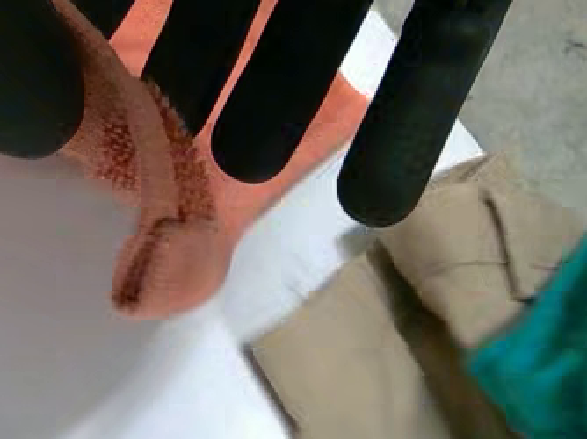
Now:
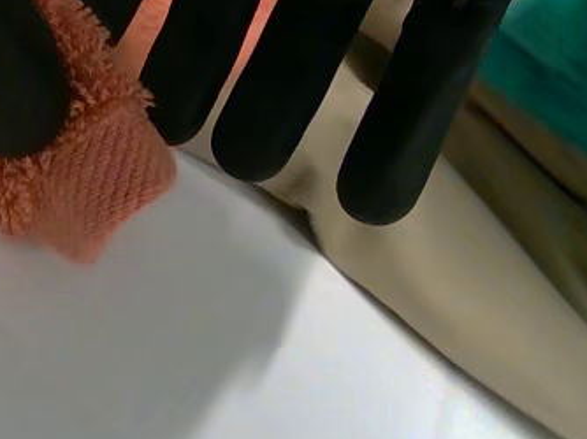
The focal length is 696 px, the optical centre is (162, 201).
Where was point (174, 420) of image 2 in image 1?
out of view
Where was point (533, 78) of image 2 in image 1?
[512, 412]
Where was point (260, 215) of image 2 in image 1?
out of view
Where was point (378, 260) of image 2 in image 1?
out of view
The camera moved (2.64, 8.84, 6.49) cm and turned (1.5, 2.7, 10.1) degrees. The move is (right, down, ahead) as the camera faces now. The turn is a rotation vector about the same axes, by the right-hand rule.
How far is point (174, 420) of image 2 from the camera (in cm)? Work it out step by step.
Match in image 1: out of view, so can't triangulate
Depth by eye ≈ 13.2 cm
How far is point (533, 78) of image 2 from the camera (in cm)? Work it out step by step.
Match in image 1: (512, 412)
Lens distortion: small
Without the rotation = (512, 412) rotated by (-1.5, -2.7, -10.1) degrees = (507, 366)
Shift in y = 366 - 78 = 288 px
Pixels from centre = 366 - 201 = 165 px
Depth = (focal length · move down - pixels from centre · move ahead) / shift = (696 · 8.84 - 165 · 6.49) / 288 = (6152.64 - 1070.85) / 288 = 5081.79 / 288 = 17.6 cm
